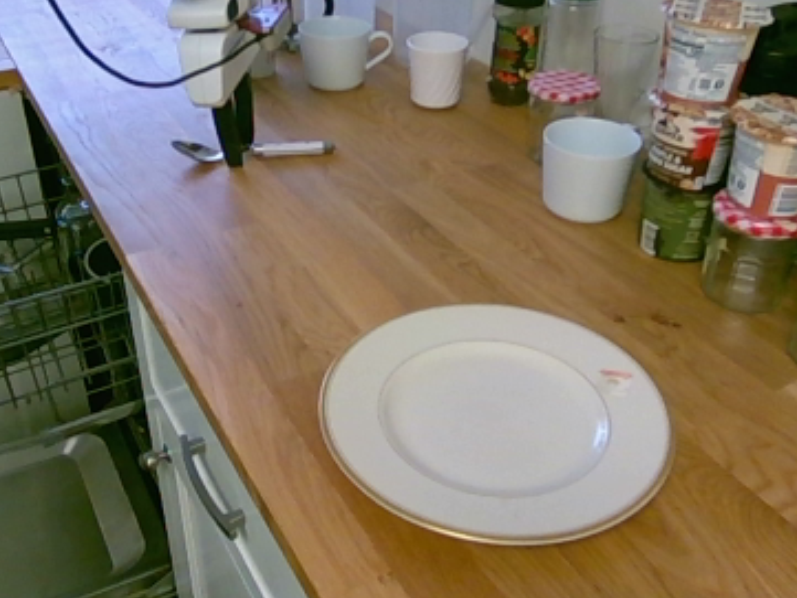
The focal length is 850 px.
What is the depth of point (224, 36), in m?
0.873
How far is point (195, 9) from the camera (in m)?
0.864
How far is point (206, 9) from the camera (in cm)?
86.2
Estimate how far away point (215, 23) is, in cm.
86.1
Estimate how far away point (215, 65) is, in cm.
87.3
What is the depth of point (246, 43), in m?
0.976
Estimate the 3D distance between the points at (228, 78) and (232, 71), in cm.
1.9
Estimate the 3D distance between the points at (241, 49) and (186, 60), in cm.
10.1
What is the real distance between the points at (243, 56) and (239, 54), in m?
0.017
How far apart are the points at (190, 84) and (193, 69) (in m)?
0.017
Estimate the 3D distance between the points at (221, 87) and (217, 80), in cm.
0.9
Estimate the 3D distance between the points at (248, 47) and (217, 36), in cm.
11.8
